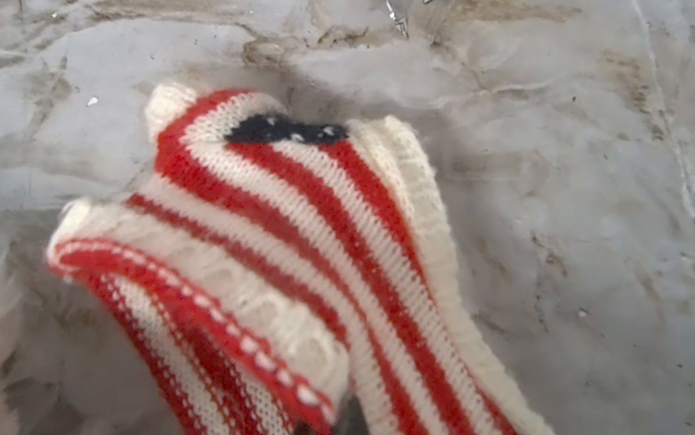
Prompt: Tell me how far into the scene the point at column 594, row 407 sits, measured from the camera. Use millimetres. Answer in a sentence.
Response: The point at column 594, row 407 sits 176 millimetres from the camera.

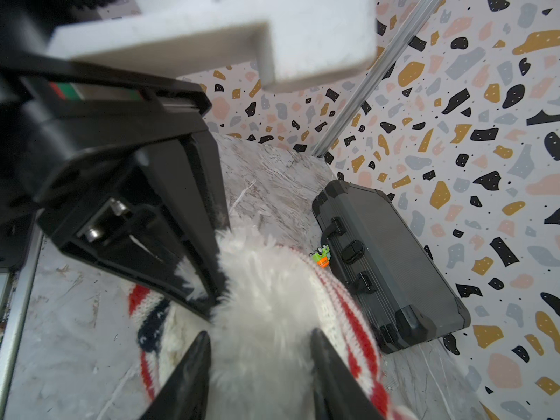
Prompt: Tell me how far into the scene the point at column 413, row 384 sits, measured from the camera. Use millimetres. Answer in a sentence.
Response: The point at column 413, row 384 sits 445 millimetres from the camera.

